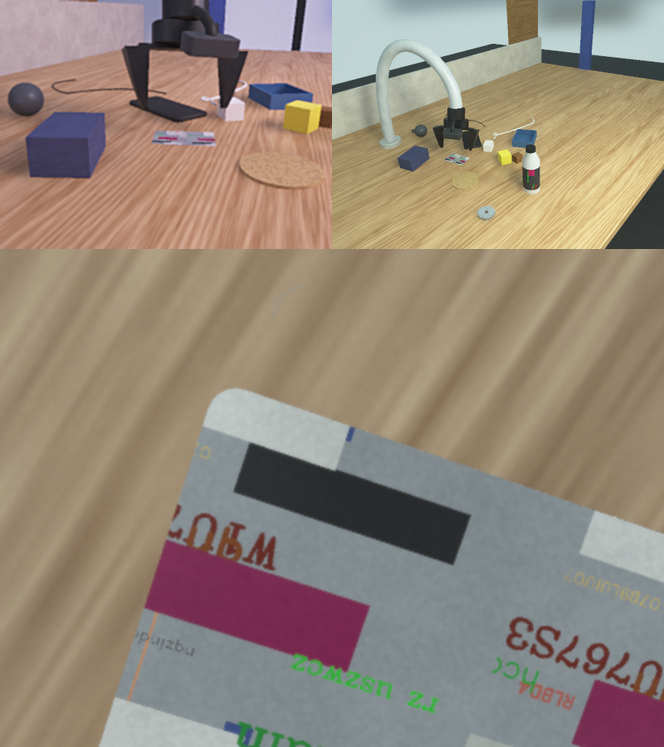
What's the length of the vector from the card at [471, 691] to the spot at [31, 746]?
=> Best guess: 5.1 cm.
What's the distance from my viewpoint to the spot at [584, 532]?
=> Roughly 11.7 cm from the viewpoint.
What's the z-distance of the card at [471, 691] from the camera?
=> About 11.9 cm from the camera.
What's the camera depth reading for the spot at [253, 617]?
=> Around 11.9 cm.
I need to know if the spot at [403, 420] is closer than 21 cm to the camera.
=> yes
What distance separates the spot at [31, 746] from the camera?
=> Depth: 12.2 cm.
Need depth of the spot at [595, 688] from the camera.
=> The camera is 11.9 cm from the spot at [595, 688].
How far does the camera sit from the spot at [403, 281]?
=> Roughly 11.6 cm.
